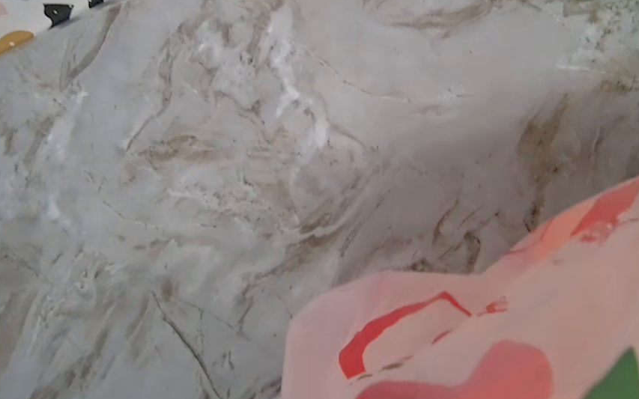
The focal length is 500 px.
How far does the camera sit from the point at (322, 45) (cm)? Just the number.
39.5
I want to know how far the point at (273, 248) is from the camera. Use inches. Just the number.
13.5
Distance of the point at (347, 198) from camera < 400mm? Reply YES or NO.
YES
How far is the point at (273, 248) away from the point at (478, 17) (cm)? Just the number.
22.1
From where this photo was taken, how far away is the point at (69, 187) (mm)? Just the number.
412
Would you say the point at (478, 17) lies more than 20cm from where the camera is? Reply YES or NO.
YES
